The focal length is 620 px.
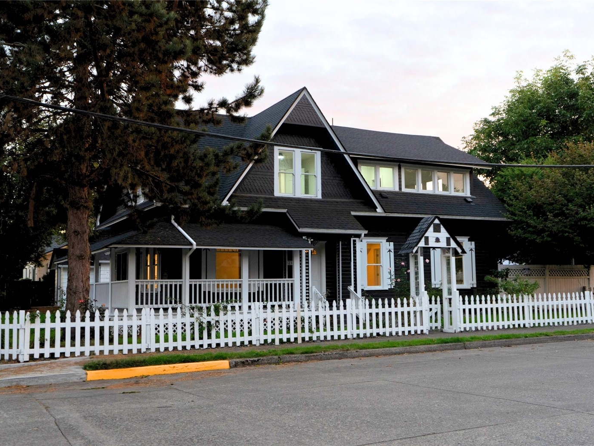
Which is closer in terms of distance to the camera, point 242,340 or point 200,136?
point 242,340

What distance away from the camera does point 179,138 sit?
15049 millimetres

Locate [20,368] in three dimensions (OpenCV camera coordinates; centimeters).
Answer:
(-511, 269, 1148)

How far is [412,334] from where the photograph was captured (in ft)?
53.8

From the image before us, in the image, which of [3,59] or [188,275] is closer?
[3,59]

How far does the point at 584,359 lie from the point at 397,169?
1422 centimetres

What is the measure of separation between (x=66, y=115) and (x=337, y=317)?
9.42 metres

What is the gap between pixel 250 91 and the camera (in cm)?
1603

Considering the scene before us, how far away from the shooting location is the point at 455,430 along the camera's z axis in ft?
20.2

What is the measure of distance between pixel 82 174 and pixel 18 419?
8646 mm

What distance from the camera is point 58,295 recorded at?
30.7 m

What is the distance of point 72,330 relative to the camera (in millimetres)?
15488

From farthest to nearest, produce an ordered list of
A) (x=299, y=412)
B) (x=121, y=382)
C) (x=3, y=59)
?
1. (x=3, y=59)
2. (x=121, y=382)
3. (x=299, y=412)

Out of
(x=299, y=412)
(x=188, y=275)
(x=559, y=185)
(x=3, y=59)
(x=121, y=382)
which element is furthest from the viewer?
(x=559, y=185)

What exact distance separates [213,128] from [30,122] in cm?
939

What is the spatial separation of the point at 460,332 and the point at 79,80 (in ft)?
37.8

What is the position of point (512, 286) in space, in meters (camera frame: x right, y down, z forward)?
(8.27, 2.42, 23.85)

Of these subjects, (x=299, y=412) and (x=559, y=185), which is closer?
(x=299, y=412)

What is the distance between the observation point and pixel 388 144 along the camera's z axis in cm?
2740

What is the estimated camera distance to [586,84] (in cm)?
4758

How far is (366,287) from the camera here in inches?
907

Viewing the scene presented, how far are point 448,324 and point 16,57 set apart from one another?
12.4 meters

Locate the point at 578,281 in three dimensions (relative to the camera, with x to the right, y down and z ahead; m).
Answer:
(12.78, 2.65, 28.16)
